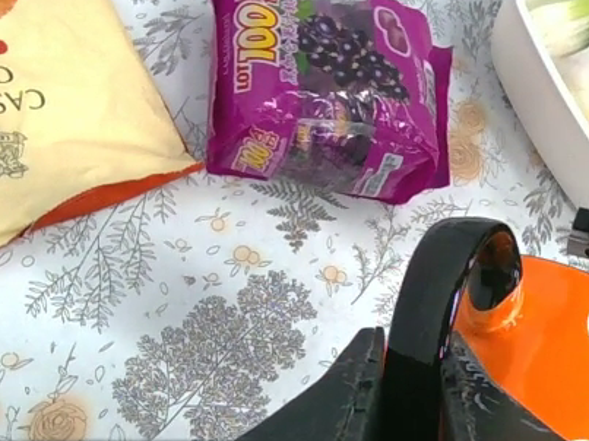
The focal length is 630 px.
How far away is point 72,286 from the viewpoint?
384 millimetres

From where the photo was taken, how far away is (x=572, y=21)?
531mm

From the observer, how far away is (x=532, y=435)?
0.08 metres

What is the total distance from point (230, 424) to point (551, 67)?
33.5 centimetres

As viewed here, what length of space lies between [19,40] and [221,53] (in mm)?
115

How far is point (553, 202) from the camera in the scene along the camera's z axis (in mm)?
506

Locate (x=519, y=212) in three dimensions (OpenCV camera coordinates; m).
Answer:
(0.183, -0.007, 0.492)

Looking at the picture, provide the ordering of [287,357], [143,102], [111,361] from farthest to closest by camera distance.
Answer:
[143,102] > [287,357] > [111,361]

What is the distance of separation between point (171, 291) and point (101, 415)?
80 millimetres

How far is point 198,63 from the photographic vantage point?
460 millimetres

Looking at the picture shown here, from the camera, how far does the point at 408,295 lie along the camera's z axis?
124 millimetres

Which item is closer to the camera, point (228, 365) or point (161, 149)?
point (228, 365)

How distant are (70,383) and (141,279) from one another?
69 mm

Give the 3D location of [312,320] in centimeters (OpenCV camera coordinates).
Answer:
(1.2, 6.5, 41.2)

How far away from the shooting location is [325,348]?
1.338 feet

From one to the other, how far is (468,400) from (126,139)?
1.170 feet

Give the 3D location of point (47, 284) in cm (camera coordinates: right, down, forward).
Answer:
(-13.5, 3.6, 38.0)

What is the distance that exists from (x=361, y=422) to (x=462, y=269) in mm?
47

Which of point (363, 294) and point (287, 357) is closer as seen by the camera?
point (287, 357)

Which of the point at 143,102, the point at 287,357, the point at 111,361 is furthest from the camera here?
the point at 143,102

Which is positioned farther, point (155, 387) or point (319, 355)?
point (319, 355)

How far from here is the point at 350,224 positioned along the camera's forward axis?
1.462ft

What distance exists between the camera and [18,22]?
1.343 feet
